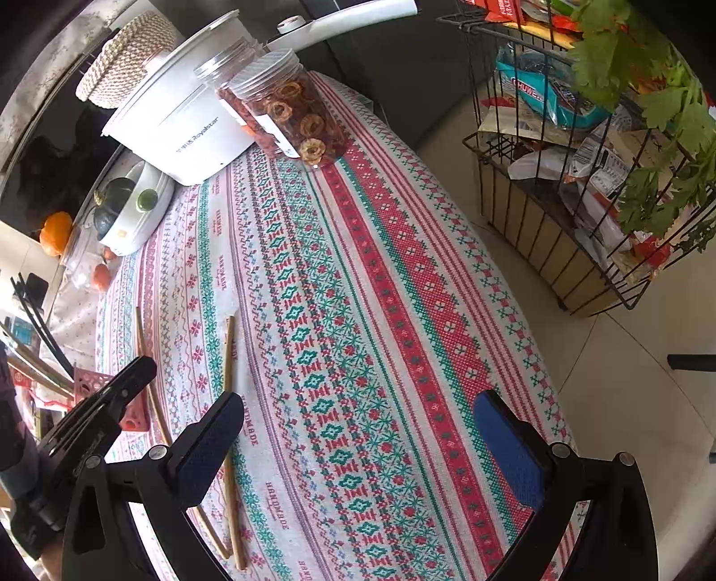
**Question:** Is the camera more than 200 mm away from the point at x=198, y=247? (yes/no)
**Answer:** yes

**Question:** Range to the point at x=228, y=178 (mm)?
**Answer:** 285 mm

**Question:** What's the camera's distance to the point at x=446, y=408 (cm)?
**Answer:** 14.2 cm

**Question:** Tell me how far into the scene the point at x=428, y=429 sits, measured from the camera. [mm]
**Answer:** 144 mm

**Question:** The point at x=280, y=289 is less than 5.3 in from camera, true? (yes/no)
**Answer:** no

